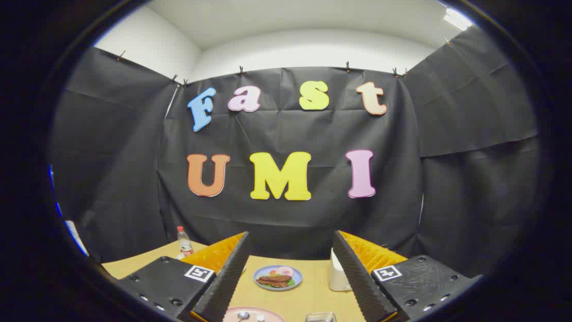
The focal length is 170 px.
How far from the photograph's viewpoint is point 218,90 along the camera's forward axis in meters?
0.97

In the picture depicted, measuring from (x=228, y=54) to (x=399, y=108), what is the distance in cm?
158.0

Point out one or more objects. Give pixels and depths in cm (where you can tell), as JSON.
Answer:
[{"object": "spoon", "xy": [240, 318]}, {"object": "bottle", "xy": [184, 242], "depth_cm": 52.5}]

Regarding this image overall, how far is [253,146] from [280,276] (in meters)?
0.75

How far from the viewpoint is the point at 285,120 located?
883 mm

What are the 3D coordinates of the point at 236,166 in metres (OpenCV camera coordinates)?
(-0.276, 0.036, 0.889)

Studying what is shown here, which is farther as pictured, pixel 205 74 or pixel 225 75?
pixel 205 74

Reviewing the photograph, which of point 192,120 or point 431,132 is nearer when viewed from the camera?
point 431,132

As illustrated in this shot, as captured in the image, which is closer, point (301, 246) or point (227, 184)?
point (301, 246)

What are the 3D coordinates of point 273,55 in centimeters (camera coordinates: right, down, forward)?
(-12.1, -100.6, 109.9)

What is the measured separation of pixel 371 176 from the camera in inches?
30.18

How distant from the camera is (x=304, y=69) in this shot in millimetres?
912

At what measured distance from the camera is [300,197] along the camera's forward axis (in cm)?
81.7

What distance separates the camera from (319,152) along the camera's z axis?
837mm

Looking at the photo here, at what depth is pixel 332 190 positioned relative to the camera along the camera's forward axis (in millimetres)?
795

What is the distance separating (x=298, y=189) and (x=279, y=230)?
0.27 metres

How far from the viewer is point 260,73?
0.96m

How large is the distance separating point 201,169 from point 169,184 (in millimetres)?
281
